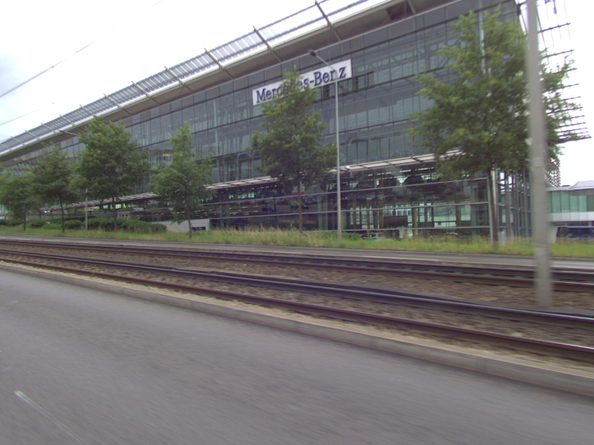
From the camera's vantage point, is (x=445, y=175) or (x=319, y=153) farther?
(x=319, y=153)

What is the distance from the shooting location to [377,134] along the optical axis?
131 feet

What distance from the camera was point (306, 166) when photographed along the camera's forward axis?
25.7 metres

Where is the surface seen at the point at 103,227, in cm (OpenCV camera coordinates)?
(-2575, 71, 5406)

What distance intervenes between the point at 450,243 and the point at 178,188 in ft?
67.7

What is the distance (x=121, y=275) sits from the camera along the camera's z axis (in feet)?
40.0

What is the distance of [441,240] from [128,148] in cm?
3396

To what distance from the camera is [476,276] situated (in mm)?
9780

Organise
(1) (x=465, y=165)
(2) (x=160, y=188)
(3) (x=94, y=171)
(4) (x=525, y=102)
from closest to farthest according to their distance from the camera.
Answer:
(4) (x=525, y=102)
(1) (x=465, y=165)
(2) (x=160, y=188)
(3) (x=94, y=171)

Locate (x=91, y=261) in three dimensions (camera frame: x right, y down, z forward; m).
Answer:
(-7.95, 1.48, 15.69)

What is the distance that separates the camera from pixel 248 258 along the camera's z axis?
14547mm

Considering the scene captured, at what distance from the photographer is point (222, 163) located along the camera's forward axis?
50.7m

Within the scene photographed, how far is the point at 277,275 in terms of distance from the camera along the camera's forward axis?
35.4 feet

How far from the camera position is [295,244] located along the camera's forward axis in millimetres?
27120

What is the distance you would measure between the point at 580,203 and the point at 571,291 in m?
47.3

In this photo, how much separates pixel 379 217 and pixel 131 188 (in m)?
29.2

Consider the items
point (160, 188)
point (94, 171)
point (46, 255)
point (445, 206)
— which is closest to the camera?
point (46, 255)

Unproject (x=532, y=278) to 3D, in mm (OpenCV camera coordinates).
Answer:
(5080, 1166, 9103)

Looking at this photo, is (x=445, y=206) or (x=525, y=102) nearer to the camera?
(x=525, y=102)

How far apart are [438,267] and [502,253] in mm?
10951

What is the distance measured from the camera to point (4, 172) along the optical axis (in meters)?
54.5

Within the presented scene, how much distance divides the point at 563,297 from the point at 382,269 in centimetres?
473
